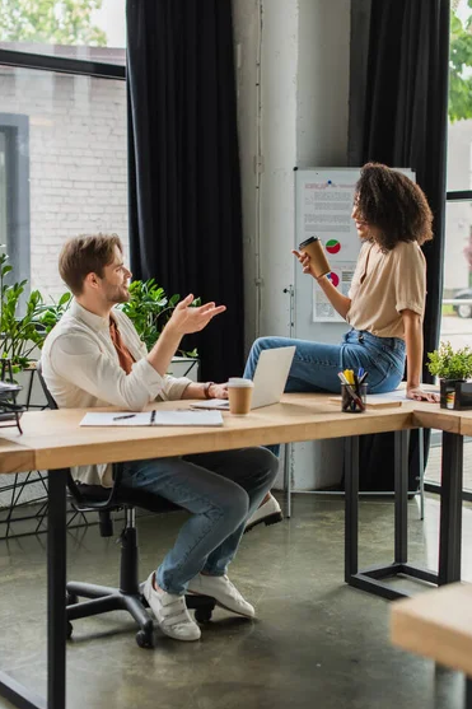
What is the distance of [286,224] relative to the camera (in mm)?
5295

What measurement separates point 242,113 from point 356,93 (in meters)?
0.65

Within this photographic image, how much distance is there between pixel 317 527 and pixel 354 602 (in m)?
1.07

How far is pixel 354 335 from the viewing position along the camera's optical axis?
3.65 meters

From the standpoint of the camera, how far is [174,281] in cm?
530

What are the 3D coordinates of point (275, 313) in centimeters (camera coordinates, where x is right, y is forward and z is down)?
(21, 538, -22)

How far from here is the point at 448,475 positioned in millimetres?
3190

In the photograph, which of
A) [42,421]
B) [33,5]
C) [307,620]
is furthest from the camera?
[33,5]

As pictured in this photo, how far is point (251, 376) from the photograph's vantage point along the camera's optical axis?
3508mm

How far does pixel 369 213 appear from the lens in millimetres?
3563

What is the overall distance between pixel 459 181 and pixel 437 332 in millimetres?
834

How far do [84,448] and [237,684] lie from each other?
2.88ft

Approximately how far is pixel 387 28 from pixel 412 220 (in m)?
2.14

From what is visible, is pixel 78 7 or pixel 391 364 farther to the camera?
pixel 78 7

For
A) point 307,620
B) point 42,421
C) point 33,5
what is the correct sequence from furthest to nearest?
1. point 33,5
2. point 307,620
3. point 42,421

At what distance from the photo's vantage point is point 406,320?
3.46 metres

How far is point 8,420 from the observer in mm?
2446

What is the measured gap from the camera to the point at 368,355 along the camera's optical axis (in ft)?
11.6

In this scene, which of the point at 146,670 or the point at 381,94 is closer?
the point at 146,670

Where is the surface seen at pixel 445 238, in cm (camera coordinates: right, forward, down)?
(112, 537, -62)

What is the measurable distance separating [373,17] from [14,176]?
2.10 meters

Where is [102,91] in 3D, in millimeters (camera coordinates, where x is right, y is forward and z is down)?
(-718, 5386, -1415)

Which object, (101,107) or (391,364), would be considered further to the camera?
(101,107)
